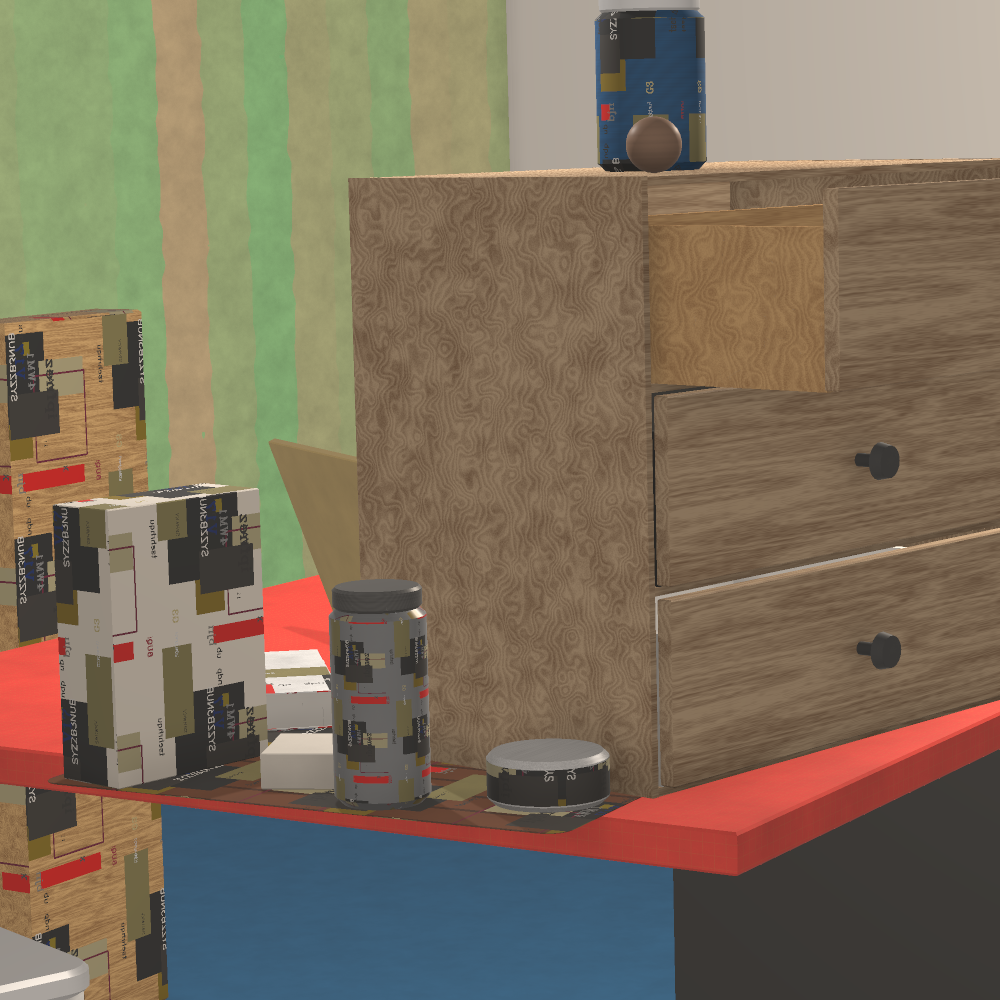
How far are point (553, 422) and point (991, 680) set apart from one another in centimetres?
47.4

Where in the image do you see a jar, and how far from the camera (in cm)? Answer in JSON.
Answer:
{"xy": [650, 76], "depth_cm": 220.3}

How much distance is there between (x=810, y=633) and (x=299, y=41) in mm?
4218

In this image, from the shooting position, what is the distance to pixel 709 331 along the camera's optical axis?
6.625ft

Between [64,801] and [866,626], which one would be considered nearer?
[866,626]

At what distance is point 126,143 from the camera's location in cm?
598.9

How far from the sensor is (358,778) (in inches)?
81.24

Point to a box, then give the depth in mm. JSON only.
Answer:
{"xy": [160, 633], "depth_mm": 2172}

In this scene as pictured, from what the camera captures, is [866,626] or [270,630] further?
[270,630]

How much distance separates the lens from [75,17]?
5.894 m

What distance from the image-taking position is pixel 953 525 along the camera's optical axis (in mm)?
2312

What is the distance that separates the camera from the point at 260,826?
579.2 cm

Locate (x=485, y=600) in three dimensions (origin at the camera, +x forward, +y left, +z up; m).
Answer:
(2.170, 0.010, -0.072)

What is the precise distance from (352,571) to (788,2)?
3.432 m

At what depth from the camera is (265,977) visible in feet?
15.651

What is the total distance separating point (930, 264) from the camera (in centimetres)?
201.5

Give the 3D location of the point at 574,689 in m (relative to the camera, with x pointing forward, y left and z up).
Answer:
(2.122, -0.052, -0.133)

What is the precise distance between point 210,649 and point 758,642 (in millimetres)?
400

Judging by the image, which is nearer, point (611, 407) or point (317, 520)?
point (611, 407)
